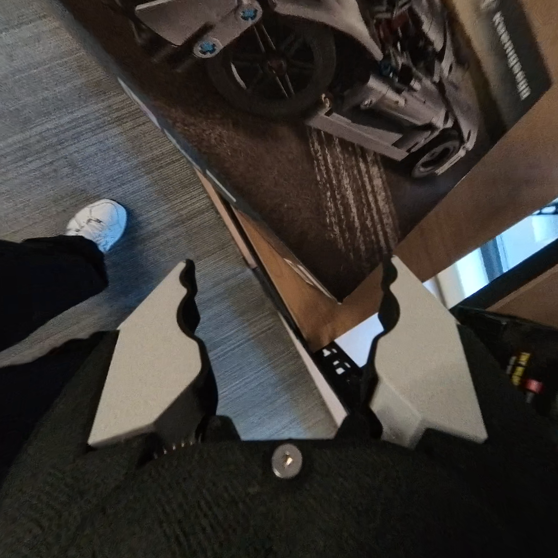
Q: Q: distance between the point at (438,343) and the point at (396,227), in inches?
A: 5.7 in
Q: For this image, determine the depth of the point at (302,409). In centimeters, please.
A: 108.9 cm
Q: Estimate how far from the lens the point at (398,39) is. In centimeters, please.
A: 17.2 cm
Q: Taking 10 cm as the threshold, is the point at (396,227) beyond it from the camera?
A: yes
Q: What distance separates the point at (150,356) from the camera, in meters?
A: 0.079 m
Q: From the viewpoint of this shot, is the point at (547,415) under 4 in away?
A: no
